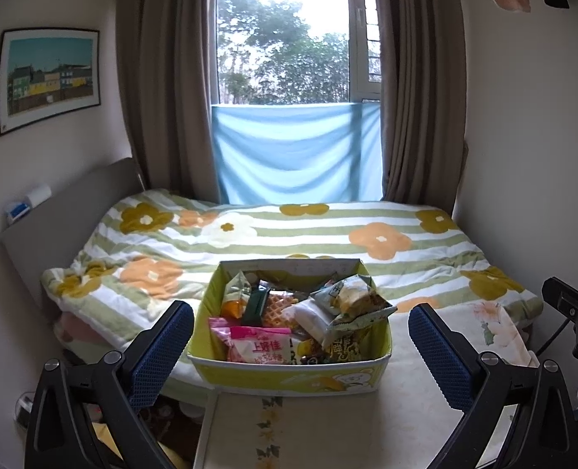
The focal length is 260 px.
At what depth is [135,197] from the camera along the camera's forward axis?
1.33 meters

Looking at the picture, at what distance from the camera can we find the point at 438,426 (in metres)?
0.28

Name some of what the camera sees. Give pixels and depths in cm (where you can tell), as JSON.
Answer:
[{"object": "green-and-white bag", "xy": [350, 301], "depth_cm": 39.4}, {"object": "pink packet", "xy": [261, 347], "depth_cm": 39.0}, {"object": "flowered striped quilt", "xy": [302, 234], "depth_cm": 124.2}, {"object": "yellow-green box", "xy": [290, 378], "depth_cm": 34.3}, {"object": "cloth-covered table", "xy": [302, 442], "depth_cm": 30.7}, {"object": "curtained window", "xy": [294, 51]}]

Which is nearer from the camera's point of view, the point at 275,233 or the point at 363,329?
the point at 363,329

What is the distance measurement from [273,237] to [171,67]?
1.13 meters

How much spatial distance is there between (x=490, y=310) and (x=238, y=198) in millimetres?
1503

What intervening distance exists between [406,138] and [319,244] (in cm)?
77.5

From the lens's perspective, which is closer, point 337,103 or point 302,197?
point 337,103

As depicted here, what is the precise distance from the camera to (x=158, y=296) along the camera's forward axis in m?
0.87

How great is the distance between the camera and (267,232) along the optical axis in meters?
1.27

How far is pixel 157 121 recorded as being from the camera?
1226 mm

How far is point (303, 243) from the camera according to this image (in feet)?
3.83

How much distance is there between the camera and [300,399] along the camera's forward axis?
38.8 cm

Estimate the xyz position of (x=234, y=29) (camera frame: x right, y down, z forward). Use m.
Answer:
(-0.349, -1.234, 1.159)

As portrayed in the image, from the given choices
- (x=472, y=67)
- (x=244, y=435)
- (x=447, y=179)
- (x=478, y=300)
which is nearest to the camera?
(x=244, y=435)

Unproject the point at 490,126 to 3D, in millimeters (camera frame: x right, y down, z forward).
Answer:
(1018, -551, 915)

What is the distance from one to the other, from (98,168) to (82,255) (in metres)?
0.56

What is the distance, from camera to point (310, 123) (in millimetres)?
1428
